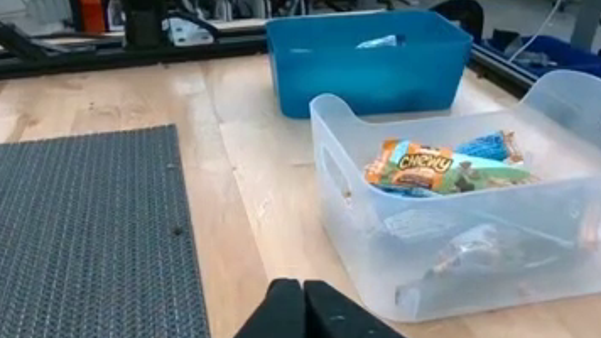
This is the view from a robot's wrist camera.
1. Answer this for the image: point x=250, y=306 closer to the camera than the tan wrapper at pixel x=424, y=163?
Yes.
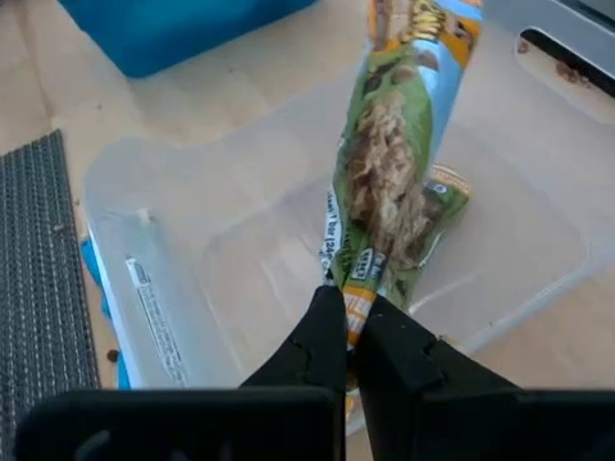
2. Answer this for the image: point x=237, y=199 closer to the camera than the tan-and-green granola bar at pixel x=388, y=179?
No.
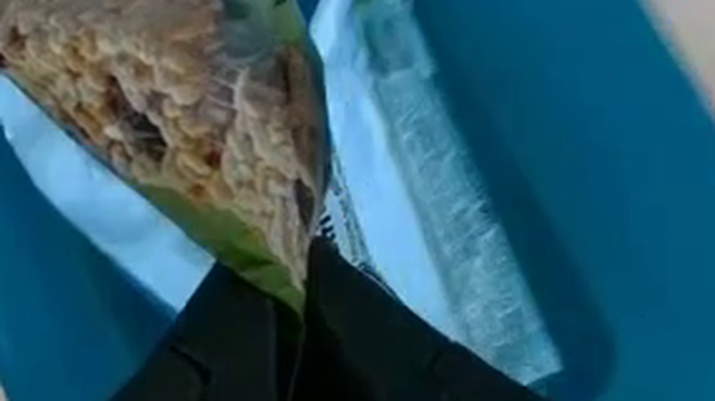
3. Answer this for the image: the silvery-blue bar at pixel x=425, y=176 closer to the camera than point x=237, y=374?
No.
